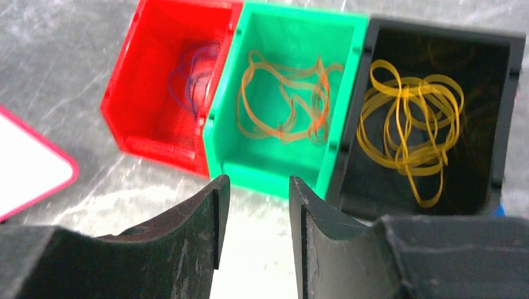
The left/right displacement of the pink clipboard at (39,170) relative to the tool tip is 25.4 centimeters to the left.
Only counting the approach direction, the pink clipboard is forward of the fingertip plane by 9.2 centimeters.
